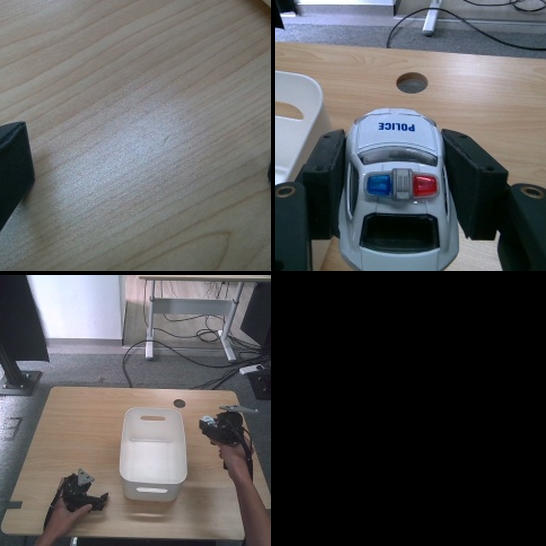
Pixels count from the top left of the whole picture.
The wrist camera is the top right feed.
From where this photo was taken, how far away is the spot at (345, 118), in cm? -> Its depth is about 35.1 cm.
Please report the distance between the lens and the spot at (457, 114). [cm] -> About 35.7 cm from the camera.
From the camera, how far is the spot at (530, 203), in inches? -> I'd estimate 2.6 in.
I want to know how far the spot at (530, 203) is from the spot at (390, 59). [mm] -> It's about 402 mm.
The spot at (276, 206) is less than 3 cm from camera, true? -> Nope
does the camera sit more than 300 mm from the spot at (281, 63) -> Yep
